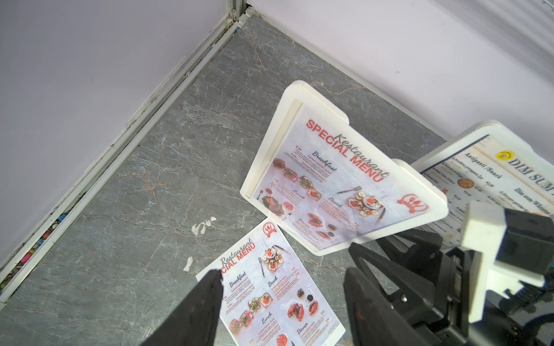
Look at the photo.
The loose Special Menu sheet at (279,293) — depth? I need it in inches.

12.1 in.

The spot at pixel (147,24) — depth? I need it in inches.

11.9 in.

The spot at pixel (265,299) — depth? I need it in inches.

11.8 in.

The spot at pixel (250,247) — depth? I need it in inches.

12.4 in.

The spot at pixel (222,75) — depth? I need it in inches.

15.3 in.

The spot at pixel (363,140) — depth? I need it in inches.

6.2 in.

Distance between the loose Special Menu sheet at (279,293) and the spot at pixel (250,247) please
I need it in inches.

3.2 in.

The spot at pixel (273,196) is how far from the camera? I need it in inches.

11.1 in.

